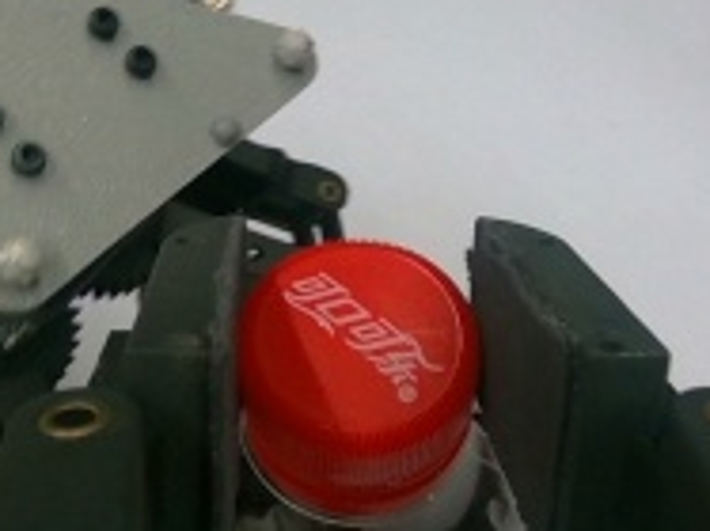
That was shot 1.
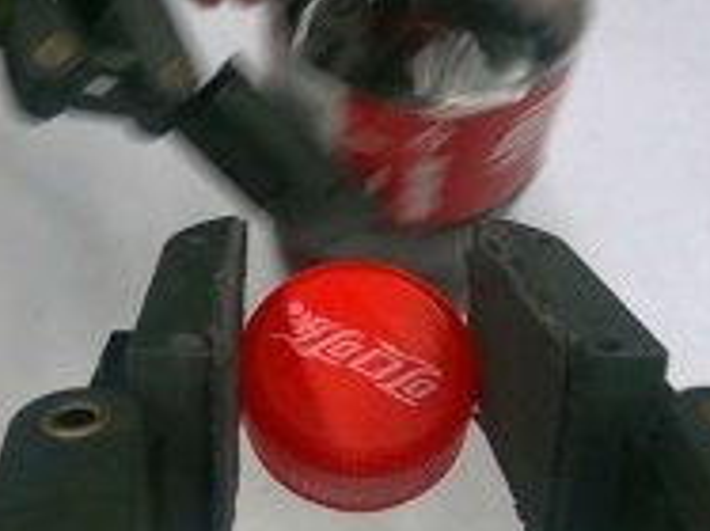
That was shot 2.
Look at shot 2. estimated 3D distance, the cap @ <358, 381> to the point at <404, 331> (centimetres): 0.8
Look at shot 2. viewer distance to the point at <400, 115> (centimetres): 14.3
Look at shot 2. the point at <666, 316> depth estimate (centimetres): 31.9
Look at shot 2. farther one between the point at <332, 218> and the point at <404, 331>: point at <332, 218>
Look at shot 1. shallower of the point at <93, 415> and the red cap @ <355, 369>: point at <93, 415>
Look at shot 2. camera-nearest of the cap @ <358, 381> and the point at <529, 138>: cap @ <358, 381>
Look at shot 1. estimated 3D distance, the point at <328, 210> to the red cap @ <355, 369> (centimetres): 9.8
